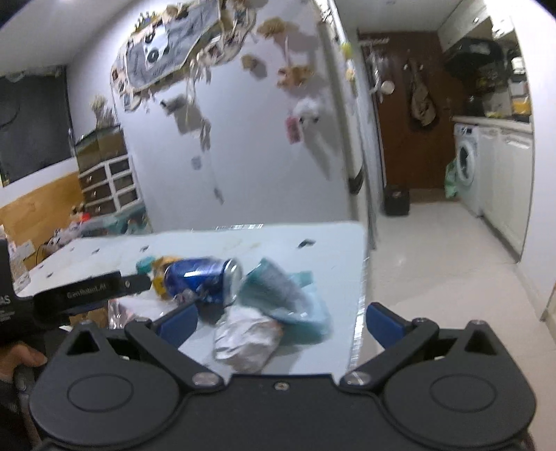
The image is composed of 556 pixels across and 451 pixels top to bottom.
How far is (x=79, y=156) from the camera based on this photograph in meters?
1.194

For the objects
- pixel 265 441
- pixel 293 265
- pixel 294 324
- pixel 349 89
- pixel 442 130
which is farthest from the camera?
pixel 442 130

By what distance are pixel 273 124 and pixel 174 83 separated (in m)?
0.553

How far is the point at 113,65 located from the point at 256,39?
94.8 cm

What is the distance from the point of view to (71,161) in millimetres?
1372

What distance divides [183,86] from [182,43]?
0.734ft

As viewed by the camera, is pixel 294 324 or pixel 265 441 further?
pixel 294 324

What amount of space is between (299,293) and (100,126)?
145.9 cm

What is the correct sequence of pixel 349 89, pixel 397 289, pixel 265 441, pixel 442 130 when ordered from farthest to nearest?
pixel 442 130
pixel 397 289
pixel 349 89
pixel 265 441

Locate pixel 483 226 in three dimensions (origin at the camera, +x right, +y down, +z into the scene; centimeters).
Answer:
(176.4, -1.8, 171.4)

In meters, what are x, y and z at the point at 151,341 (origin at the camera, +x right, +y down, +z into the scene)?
(-0.041, 0.036, 0.070)

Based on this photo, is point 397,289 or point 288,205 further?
point 397,289

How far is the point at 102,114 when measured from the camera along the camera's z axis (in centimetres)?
117.4

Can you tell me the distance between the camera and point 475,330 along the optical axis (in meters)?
0.067

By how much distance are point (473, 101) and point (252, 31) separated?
2.294 m

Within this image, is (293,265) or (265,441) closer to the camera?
(265,441)

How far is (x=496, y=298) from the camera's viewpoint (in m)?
1.004

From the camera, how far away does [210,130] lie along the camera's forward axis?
108.0cm

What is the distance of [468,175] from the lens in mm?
1941

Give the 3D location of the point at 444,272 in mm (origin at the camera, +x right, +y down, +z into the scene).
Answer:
(1042, 283, 1364)

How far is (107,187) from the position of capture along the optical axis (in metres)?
1.171

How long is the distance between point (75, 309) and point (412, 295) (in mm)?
1470

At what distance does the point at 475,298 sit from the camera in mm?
1077
